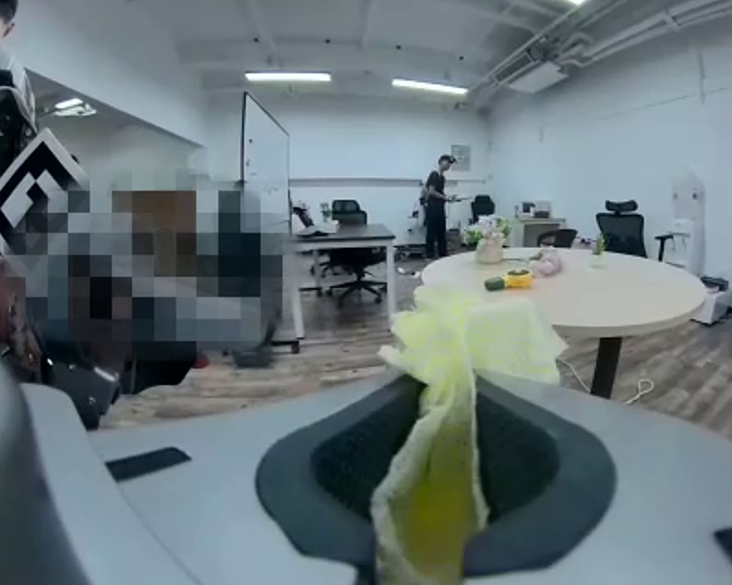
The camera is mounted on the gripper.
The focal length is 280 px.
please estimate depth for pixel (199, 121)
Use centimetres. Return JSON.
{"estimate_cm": 434.3}

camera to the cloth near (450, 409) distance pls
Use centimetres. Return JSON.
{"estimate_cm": 10.2}

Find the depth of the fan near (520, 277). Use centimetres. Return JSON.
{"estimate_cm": 72.1}

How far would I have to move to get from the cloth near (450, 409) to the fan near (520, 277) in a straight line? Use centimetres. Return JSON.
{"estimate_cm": 74.6}

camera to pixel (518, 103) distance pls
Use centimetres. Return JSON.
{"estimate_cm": 385.3}

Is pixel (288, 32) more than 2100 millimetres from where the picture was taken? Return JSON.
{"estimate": true}

